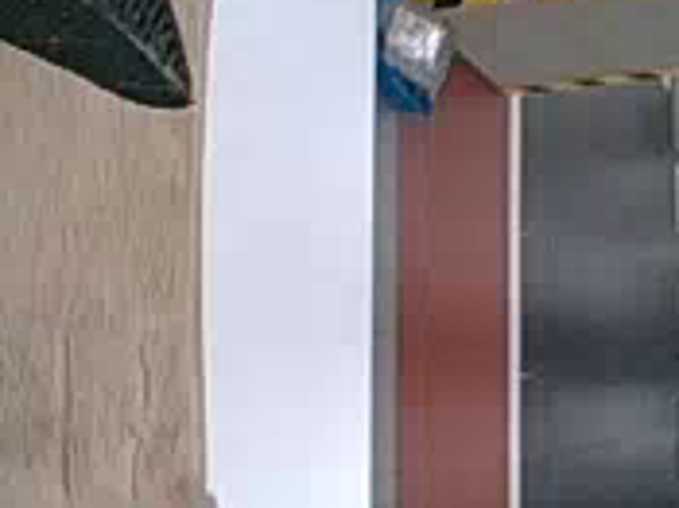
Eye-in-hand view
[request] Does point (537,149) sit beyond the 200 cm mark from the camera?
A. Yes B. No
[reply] A
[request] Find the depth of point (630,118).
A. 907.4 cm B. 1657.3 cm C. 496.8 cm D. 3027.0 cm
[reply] C
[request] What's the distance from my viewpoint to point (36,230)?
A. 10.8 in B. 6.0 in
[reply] A
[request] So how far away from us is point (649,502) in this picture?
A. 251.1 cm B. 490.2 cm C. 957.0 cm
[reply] B
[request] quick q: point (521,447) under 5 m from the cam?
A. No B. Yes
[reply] B
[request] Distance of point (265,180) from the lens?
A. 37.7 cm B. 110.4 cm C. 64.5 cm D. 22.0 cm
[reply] A
